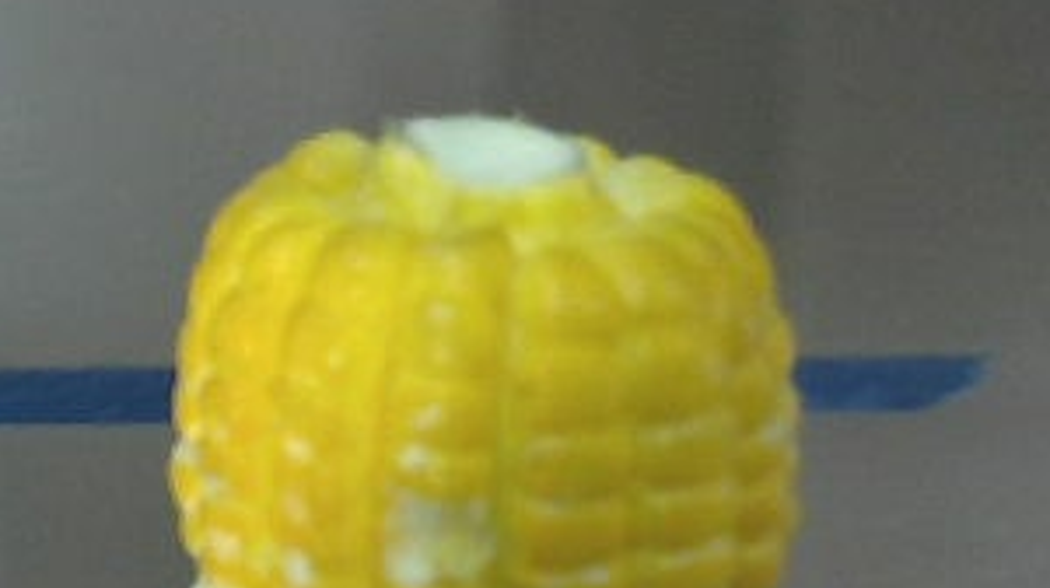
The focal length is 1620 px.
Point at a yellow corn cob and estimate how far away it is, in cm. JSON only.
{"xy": [488, 404], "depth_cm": 11.7}
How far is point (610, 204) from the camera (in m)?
0.130
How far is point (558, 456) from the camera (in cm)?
11.8
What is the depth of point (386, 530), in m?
0.117
